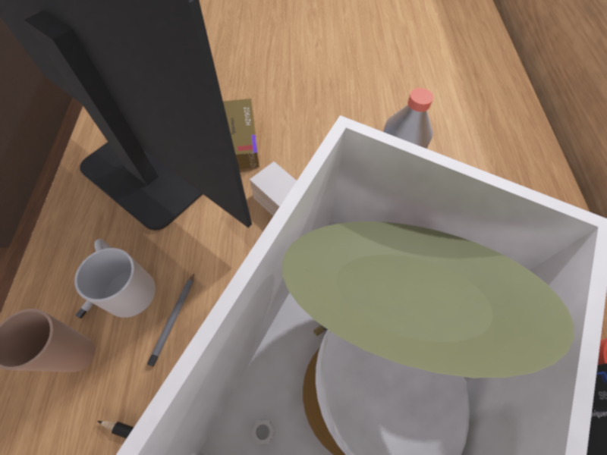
With the plate @ (428, 299) set to zero depth, the box @ (243, 132) sits at 31.7 centimetres.
Subtracting the depth of pixel (534, 305) from that of pixel (539, 266) gives 12.6 centimetres.
The distance between the lens and the pen @ (171, 321) is 50.4 centimetres.
The z-distance from the camera to the bowl @ (388, 403) is 44.6 centimetres.
